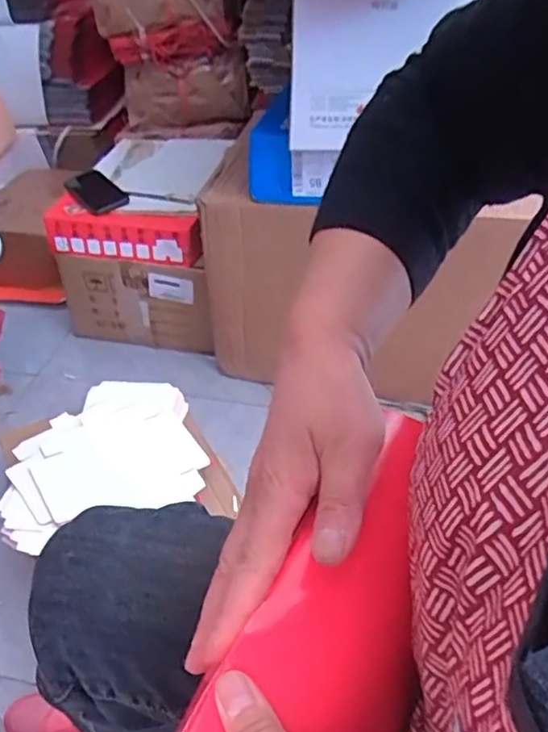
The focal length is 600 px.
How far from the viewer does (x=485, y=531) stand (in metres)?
0.177

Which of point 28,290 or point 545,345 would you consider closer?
point 545,345

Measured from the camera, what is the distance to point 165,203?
3.980 ft

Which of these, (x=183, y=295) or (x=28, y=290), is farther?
(x=28, y=290)

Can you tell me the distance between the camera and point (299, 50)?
0.801 metres

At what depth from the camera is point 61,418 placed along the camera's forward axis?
37.51 inches

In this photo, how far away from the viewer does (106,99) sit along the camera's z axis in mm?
1719

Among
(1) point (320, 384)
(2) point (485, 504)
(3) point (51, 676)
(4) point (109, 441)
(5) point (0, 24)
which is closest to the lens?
(2) point (485, 504)

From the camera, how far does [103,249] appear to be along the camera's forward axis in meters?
1.179

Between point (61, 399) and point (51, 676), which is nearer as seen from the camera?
point (51, 676)

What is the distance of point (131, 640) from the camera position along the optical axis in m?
0.329

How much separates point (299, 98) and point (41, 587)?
2.301 feet

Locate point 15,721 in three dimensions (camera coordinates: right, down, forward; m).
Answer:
(-0.309, 0.424, 0.641)

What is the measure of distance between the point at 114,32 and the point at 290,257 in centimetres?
69.3

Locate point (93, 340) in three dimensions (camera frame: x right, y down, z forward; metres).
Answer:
(-0.404, -0.050, 1.327)

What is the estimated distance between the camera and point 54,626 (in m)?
0.339

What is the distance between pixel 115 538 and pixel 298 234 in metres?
0.850

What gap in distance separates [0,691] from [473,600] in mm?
764

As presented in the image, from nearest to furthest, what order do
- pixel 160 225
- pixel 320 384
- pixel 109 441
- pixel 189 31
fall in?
pixel 320 384 → pixel 109 441 → pixel 160 225 → pixel 189 31

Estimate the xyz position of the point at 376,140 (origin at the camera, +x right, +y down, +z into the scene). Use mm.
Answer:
(56, -124, 368)

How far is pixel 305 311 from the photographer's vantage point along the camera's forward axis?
1.047 feet

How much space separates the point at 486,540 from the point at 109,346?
1.224m

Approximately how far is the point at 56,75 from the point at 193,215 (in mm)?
705
